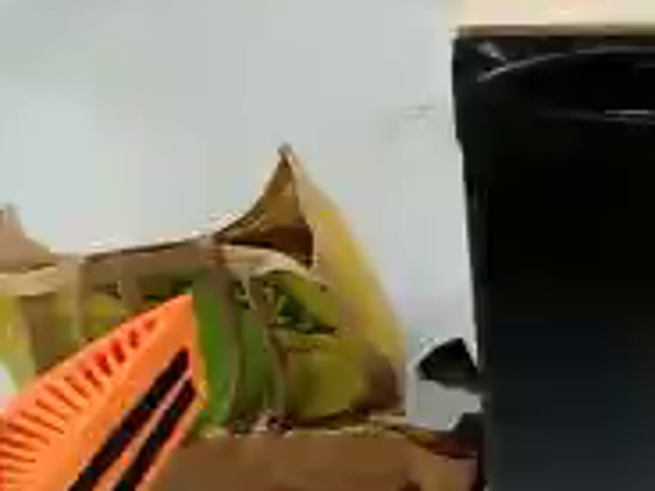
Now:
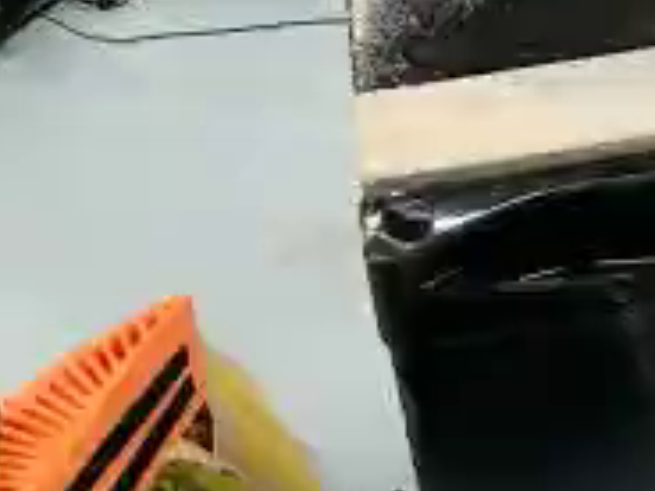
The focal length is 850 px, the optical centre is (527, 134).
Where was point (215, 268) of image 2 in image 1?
[325, 127]
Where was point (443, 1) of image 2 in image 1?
out of view
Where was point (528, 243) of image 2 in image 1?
[570, 85]
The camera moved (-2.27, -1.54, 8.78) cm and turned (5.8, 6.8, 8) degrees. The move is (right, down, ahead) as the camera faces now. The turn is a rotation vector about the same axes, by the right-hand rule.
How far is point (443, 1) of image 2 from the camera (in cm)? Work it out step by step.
Match in image 1: out of view, so can't triangulate
Depth ≈ 32.8 cm
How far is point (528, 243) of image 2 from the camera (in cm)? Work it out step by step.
Match in image 1: (570, 85)
Lens distortion: small
Corrected for the turn = (570, 85) rotated by (-5.8, -6.8, -8) degrees = (468, 172)
Shift in y = 172 - 243 = -71 px
Pixels from centre = 172 - 134 = 38 px
Depth = (focal length × move down - pixels from centre × move ahead) / shift = (850 × (-1.54) - 38 × 8.78) / (-71) = (-1309 - 333.64) / (-71) = -1642.64 / (-71) = 23.1 cm
